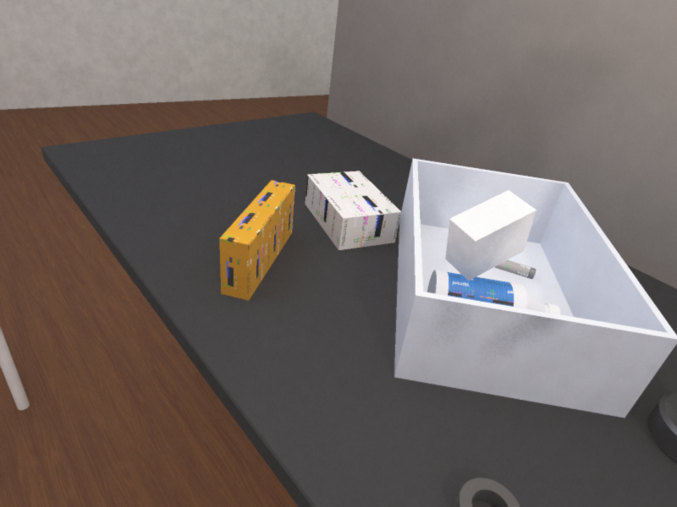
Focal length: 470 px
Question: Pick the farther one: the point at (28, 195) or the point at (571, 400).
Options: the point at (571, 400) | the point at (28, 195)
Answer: the point at (28, 195)

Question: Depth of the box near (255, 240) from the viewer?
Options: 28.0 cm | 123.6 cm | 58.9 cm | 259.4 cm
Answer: 58.9 cm

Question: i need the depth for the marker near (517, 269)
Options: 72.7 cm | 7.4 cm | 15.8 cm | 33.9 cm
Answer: 72.7 cm

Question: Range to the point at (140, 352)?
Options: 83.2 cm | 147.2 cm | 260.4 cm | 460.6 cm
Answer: 147.2 cm

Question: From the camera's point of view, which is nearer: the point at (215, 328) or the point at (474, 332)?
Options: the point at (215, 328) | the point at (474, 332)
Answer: the point at (474, 332)

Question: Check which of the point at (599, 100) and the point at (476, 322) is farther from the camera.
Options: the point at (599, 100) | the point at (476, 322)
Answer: the point at (599, 100)

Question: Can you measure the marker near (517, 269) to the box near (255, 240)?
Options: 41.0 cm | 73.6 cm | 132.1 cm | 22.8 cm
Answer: 41.0 cm

